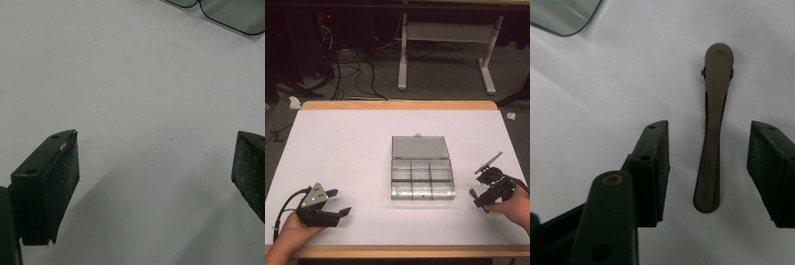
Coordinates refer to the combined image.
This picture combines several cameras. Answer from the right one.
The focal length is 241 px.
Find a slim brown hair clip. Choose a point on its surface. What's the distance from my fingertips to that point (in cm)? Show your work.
Where the fingertips would meet: pixel (708, 146), depth ≈ 11.2 cm
Slim brown hair clip: pixel (712, 124), depth ≈ 11.5 cm
Forward = object depth - fingertip depth = 11.5 - 11.2 = 0.3 cm
Right of the fingertips ≈ 0.2 cm
Down from the fingertips ≈ -1.0 cm
Straight-line distance = sqrt(forward^2 + right^2 + down^2) = sqrt(0.3^2 + 0.2^2 + (-1.0)^2) = 1.1 cm
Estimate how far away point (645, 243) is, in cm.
12.9
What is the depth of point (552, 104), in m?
0.121
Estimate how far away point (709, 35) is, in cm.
11.2
